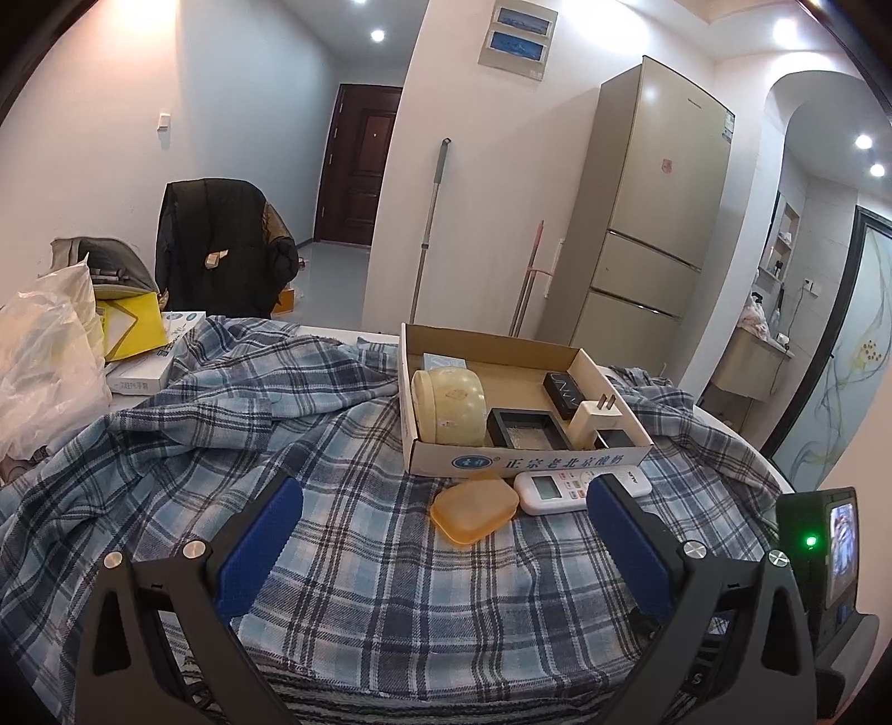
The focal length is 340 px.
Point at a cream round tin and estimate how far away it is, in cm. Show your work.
Location: (449, 405)
Edges: (447, 366), (453, 445)
Size in the image = sqrt((453 - 447)^2 + (445 - 366)^2) = 79 px
Real size: about 5.8 cm
Depth = focal length * real size / size in the image = 340 * 5.8 / 79 = 25.0 cm
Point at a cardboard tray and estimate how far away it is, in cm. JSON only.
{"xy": [608, 385], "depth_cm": 37.0}
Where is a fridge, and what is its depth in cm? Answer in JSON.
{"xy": [653, 207], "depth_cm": 103.0}
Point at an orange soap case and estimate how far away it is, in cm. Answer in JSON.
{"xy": [474, 511], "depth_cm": 21.7}
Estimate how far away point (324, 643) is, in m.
0.131
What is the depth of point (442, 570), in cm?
19.2
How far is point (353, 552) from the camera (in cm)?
18.8
